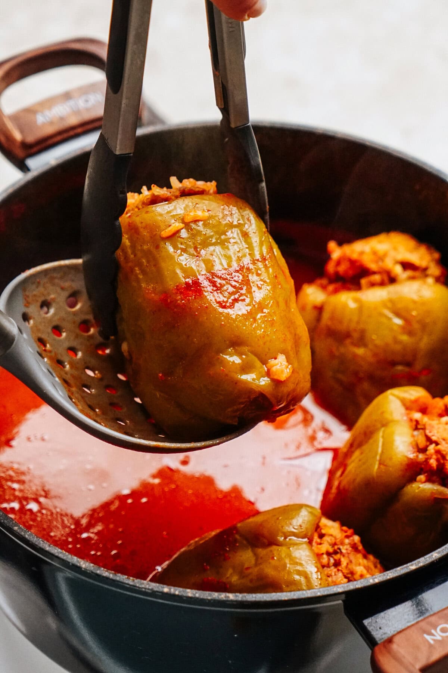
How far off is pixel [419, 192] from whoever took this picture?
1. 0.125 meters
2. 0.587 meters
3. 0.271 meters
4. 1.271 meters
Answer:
2
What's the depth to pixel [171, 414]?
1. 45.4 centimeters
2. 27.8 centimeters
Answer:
1
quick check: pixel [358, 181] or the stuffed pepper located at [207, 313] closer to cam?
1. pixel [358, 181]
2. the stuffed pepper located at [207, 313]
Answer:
2
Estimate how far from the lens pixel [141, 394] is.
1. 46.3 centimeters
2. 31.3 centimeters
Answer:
1
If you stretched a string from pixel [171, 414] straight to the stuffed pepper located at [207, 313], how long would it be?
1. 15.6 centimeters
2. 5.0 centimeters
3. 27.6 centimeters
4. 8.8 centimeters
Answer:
2
